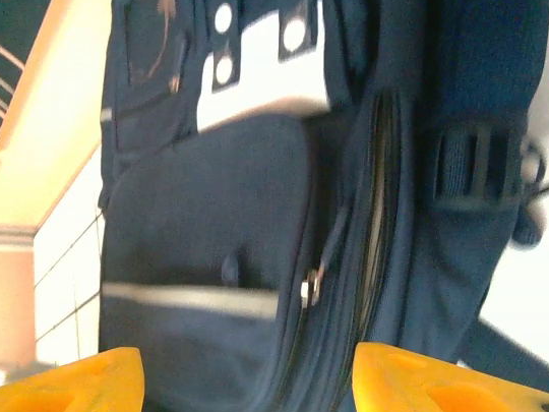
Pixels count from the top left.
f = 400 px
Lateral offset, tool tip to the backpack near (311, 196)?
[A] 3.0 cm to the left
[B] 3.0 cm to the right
B

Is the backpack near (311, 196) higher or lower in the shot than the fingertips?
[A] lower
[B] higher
B

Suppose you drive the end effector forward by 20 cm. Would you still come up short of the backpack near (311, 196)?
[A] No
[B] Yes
A

